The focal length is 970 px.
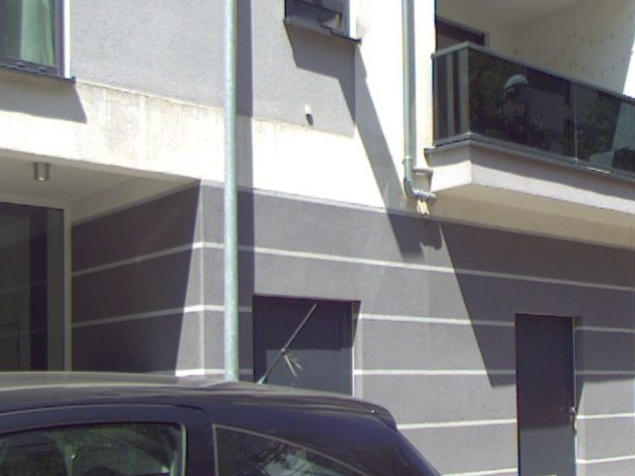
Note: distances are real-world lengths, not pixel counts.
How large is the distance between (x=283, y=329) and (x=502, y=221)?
3107mm

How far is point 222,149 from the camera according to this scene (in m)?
8.30

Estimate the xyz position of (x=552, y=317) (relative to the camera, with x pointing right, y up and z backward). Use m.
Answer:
(2.72, -0.88, -11.01)

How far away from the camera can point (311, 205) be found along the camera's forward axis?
8831 millimetres

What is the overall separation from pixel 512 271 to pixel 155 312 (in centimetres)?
402

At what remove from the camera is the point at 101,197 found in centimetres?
962

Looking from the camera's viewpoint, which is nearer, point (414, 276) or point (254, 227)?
point (254, 227)

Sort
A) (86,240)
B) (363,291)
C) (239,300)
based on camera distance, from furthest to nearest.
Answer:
(86,240)
(363,291)
(239,300)

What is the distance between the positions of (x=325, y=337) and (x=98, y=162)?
2.56m

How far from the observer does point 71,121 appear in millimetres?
7499

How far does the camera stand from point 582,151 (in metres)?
10.6

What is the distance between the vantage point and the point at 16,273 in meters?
11.5

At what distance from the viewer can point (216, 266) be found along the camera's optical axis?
8.11 meters

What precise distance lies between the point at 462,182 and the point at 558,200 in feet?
5.35

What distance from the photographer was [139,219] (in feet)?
29.5

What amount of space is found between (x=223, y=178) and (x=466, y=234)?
2.97 metres

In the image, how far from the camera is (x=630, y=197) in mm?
10993

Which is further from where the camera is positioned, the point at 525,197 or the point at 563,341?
the point at 563,341

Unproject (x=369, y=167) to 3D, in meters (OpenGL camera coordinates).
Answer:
(0.50, 0.63, -9.32)

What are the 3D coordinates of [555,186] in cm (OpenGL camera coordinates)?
(250, 52, -1016)

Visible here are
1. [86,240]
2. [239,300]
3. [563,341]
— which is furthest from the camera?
[563,341]

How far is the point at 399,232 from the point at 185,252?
2.24 m

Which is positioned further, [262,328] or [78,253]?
[78,253]
